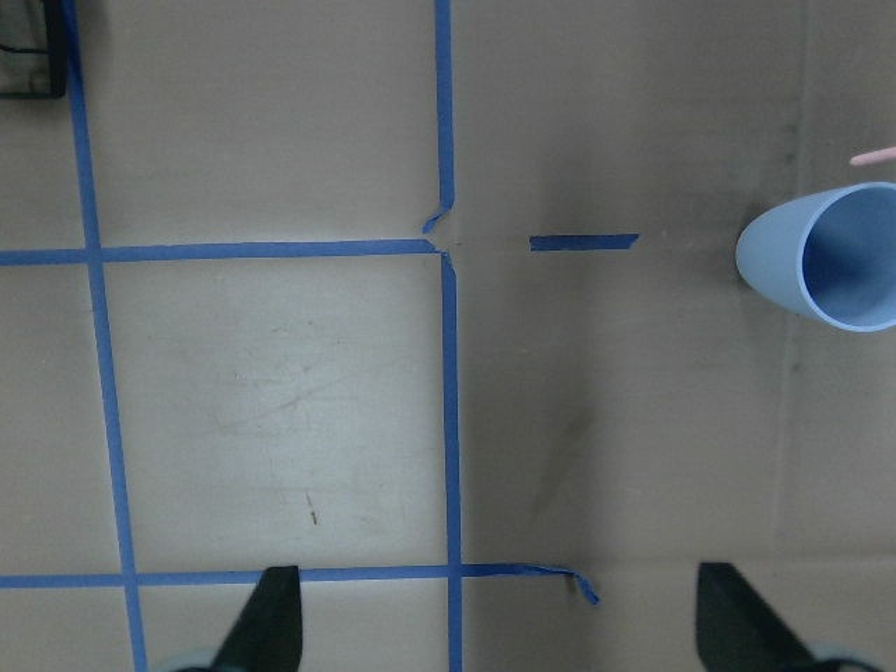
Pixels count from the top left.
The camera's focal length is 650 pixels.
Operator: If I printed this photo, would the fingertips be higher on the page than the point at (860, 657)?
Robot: Yes.
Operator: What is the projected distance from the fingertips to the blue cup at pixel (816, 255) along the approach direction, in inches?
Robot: About 11.3 inches along the axis.
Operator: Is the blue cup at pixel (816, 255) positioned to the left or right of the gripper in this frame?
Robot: I'm going with right.
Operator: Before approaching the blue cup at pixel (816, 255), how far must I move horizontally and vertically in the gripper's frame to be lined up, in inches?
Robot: You'd move 9.2 inches to the right and 3.3 inches up.
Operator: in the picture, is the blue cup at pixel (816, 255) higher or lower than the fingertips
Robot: In the picture, the blue cup at pixel (816, 255) appears higher than the fingertips.
